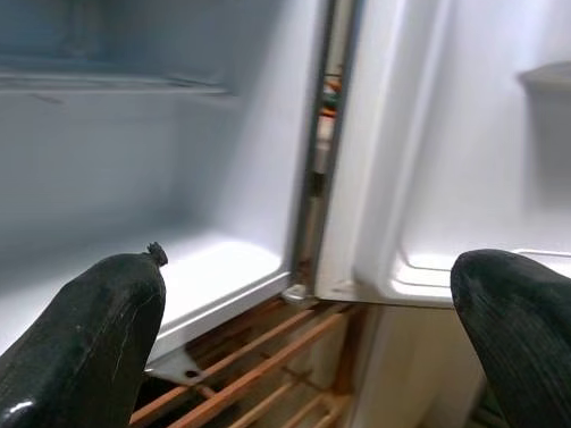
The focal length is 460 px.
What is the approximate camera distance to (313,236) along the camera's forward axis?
51.6 centimetres

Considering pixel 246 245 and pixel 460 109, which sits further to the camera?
pixel 246 245

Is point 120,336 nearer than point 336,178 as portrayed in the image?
Yes

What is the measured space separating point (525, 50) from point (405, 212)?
19.1cm

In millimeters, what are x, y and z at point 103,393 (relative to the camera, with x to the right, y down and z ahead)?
(-27, 27, 67)

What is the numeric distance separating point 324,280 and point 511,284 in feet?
1.448

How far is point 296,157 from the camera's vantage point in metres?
0.499

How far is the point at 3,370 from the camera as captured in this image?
59 millimetres

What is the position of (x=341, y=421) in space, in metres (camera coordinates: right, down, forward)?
(0.088, 0.328, 0.723)

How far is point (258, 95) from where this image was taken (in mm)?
509

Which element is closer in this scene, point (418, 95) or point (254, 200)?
point (418, 95)

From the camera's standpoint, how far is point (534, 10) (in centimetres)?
43.8

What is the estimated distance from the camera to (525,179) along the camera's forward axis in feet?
1.620

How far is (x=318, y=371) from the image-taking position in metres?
0.698

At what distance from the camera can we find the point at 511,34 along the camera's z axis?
0.446 meters

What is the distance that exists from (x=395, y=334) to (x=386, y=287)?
0.256m

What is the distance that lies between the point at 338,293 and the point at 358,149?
162 millimetres

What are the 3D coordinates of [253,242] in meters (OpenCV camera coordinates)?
(-0.039, 0.035, 0.559)

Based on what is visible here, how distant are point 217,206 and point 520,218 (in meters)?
0.348

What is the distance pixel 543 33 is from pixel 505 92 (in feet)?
0.193

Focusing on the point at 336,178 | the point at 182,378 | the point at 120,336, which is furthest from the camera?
the point at 336,178

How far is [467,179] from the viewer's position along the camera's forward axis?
1.610ft

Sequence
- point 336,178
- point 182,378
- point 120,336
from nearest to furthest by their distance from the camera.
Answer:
1. point 120,336
2. point 182,378
3. point 336,178
